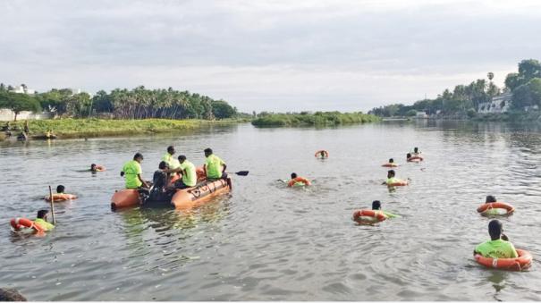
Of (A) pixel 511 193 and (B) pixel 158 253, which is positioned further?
(A) pixel 511 193

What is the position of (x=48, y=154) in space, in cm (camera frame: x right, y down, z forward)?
(-1927, 23, 4059)

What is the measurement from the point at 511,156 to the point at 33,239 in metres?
31.9

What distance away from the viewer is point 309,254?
37.9 feet

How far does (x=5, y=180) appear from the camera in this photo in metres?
25.6

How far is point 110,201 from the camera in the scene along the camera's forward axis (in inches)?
742

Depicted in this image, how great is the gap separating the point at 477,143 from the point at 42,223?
143 ft

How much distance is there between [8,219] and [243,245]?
889 centimetres

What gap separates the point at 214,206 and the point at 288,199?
3.06m

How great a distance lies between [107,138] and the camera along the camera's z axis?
6159cm

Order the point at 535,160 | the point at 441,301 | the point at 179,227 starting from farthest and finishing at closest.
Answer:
the point at 535,160 → the point at 179,227 → the point at 441,301

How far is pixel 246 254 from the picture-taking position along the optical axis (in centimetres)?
1161

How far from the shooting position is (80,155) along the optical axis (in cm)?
4000

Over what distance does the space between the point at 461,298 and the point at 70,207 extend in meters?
14.3

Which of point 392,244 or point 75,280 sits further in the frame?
point 392,244

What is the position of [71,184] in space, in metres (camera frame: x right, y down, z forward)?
(-10.23, 1.70, 23.97)

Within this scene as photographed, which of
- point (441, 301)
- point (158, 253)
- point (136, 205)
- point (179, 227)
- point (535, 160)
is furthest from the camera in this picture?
point (535, 160)

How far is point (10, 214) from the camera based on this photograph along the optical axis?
16.7m

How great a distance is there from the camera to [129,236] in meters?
13.4

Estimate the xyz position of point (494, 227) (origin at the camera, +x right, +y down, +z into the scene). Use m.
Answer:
(4.87, 1.65, 10.13)

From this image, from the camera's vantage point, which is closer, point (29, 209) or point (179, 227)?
point (179, 227)

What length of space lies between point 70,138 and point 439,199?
5656cm

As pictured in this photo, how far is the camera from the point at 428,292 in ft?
29.7
